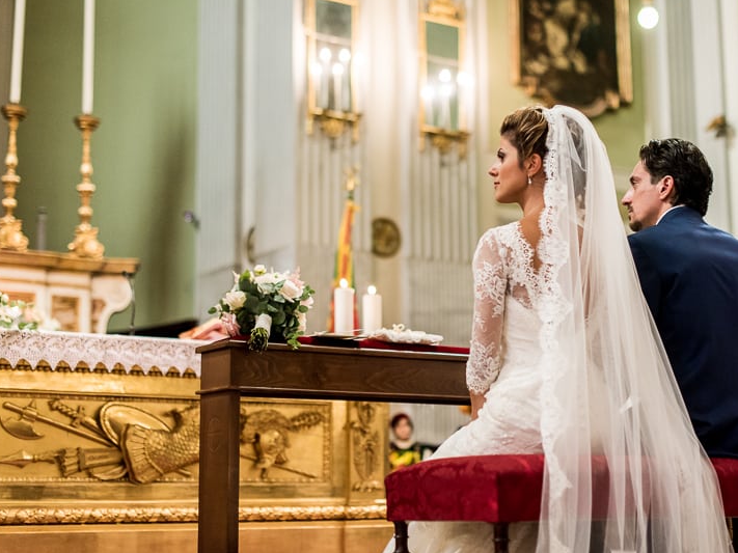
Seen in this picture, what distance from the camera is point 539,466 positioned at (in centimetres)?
332

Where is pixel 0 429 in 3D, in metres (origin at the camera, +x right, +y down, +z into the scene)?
(-1.81, 0.75, 5.62)

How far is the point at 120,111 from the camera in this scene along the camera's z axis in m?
12.1

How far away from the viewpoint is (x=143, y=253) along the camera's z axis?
39.4 feet

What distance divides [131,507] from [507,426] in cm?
284

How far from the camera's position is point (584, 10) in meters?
12.2

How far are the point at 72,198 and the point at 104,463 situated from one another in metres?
6.17

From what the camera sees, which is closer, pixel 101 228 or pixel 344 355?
pixel 344 355

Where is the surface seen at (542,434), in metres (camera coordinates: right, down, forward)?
(0.53, 0.48, 3.44)

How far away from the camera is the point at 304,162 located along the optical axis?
9.80m

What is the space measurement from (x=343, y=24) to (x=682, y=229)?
6.75 metres

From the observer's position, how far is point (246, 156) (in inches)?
413

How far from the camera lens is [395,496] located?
139 inches

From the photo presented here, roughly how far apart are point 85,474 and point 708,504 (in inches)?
136

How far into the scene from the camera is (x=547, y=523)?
10.7ft

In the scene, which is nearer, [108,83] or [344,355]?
[344,355]

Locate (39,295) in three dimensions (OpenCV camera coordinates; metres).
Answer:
(-2.33, 0.13, 8.05)

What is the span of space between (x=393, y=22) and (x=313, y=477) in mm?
5480

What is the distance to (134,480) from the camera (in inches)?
233

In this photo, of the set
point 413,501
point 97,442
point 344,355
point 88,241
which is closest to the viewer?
point 413,501

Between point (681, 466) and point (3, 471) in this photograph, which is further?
point (3, 471)

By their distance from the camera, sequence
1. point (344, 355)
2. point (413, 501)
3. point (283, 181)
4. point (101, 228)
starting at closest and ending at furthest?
point (413, 501), point (344, 355), point (283, 181), point (101, 228)

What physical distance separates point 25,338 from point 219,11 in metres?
6.21
